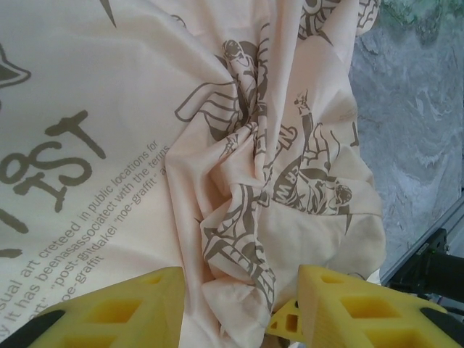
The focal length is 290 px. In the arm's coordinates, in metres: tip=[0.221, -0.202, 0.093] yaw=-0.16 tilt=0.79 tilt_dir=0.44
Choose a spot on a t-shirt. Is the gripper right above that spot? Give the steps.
T-shirt: pixel (145, 109)
Going straight down, the gripper lands at: (145, 234)
Gap right in the picture ≈ -0.001 m
Gap up in the picture ≈ 0.068 m
Picture right, in the arm's axes = (cos(yaw), sin(yaw)) = (cos(-0.16), sin(-0.16)) = (0.987, -0.159)
Picture up, in the arm's axes = (-sin(yaw), cos(yaw)) = (0.159, 0.987)
Move = gap right · picture right + gap up · picture up = -0.001 · (0.987, -0.159) + 0.068 · (0.159, 0.987) = (0.010, 0.067) m
New position = tip + move = (0.221, -0.202) + (0.010, 0.067) = (0.231, -0.135) m
Distance to move = √(0.010² + 0.067²) = 0.068 m
Lined up (within 0.02 m)? 0.068 ≥ 0.02, so no
